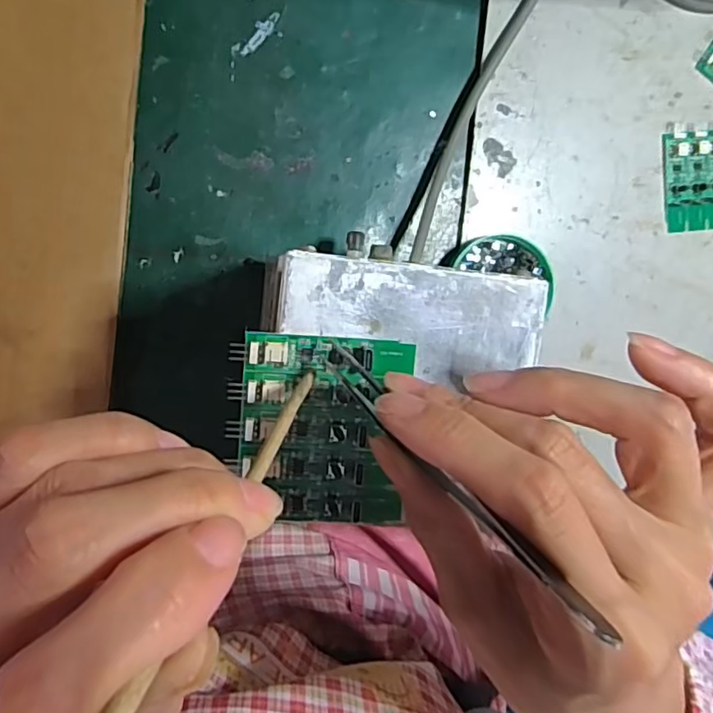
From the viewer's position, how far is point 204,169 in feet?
1.12

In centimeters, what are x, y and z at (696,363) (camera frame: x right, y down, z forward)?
(9.3, 0.1, 17.5)

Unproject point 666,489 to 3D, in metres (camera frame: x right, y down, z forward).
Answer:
(0.080, 0.034, 0.168)

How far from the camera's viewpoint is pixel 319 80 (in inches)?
13.72

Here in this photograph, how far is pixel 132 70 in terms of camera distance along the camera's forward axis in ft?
1.04

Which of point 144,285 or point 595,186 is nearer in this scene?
point 144,285

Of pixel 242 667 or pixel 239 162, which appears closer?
pixel 242 667

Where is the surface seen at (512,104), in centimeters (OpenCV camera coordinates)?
(9.5, -15.7, 37.0)

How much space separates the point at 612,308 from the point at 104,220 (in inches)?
12.54

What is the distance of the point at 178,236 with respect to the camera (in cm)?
34.5

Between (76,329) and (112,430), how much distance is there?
22.4 cm

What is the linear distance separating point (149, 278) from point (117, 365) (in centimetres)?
5.5

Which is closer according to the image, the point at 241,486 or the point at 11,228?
the point at 241,486

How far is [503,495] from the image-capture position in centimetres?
15.0

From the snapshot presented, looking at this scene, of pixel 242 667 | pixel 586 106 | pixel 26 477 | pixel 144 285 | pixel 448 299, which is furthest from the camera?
pixel 586 106

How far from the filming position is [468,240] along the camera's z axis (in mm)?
376

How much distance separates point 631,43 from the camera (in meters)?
0.38

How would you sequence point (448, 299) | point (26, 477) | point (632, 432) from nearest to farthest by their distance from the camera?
point (26, 477) < point (632, 432) < point (448, 299)

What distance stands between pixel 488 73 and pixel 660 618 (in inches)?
12.21

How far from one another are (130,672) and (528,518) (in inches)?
3.63

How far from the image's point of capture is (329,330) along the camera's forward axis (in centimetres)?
22.0

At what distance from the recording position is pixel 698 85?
39.0 cm

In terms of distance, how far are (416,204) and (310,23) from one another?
125mm
